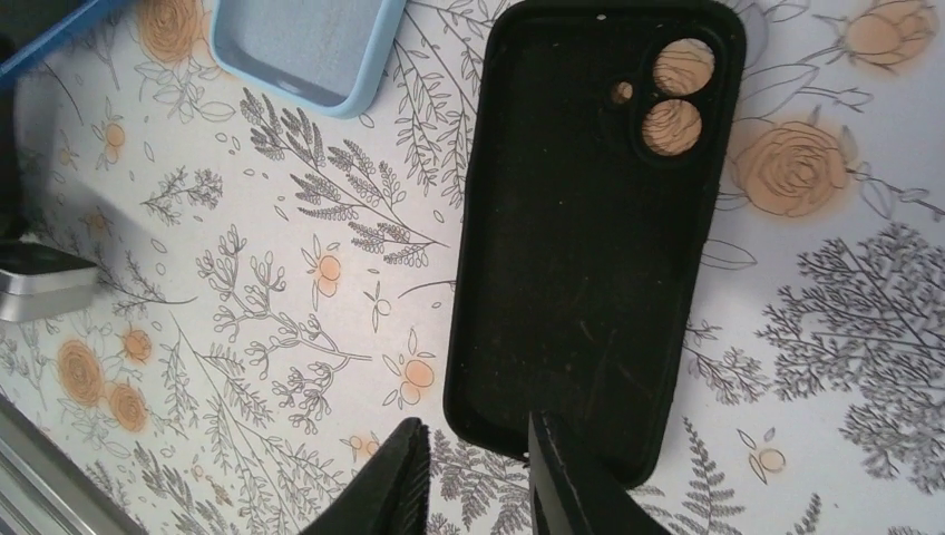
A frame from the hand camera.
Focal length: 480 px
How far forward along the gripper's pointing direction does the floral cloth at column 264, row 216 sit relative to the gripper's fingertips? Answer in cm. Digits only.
12.4
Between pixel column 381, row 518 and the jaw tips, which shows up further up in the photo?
the jaw tips
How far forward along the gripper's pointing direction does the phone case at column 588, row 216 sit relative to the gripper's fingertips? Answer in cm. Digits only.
8.0
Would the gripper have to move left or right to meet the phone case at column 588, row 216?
right
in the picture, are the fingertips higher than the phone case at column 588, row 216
no
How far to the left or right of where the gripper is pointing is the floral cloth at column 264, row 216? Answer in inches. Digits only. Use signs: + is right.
-3.8
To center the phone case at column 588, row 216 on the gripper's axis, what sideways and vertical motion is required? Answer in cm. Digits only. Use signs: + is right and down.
3.4, -2.0
